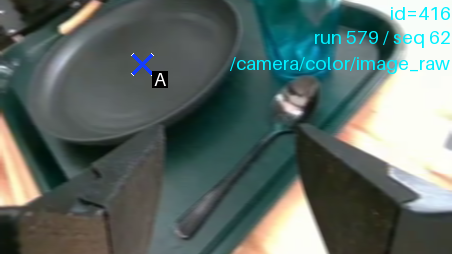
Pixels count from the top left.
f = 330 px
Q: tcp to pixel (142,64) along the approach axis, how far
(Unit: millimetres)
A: 295 millimetres
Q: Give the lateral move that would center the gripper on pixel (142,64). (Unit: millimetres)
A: 84 millimetres left
